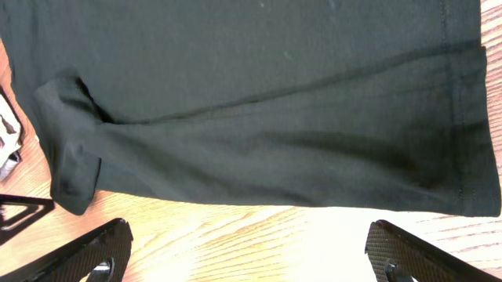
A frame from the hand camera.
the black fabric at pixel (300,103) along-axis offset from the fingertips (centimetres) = 15
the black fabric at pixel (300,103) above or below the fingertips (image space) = above
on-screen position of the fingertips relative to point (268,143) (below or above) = below
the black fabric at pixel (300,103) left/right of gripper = right
